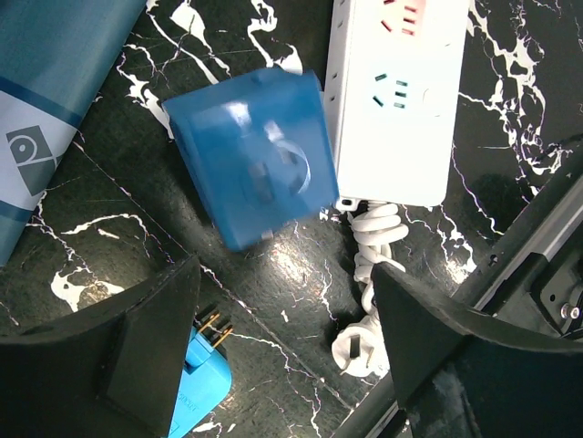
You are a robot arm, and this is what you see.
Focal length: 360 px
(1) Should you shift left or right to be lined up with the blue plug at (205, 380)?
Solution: left
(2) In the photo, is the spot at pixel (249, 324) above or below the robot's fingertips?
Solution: below
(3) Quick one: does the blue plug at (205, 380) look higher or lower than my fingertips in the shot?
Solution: lower
